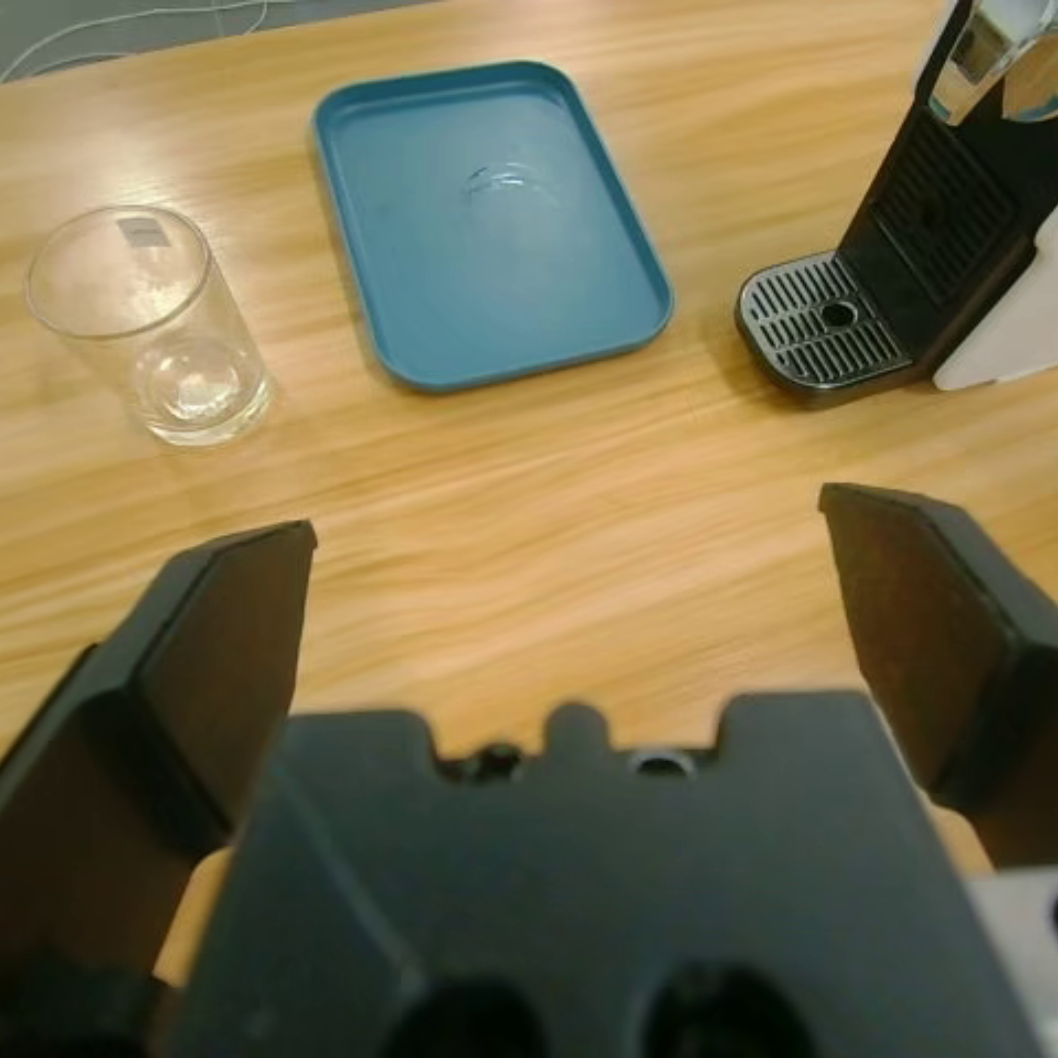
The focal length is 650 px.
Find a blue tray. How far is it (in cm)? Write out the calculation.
Location: (505, 263)
Opposite edges: (352, 257), (619, 181)
Span in pixels = sqrt((619 - 352)^2 + (257 - 181)^2) = 278 px
Actual span ≈ 16.9 cm
Distance from the camera = focal length * actual span / span in pixels = 650 * 16.9 / 278 = 39.5 cm
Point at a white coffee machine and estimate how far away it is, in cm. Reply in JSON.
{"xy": [1054, 203], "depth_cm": 24.9}
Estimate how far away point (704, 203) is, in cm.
41.1
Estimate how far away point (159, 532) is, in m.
0.311
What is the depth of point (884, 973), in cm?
4.0
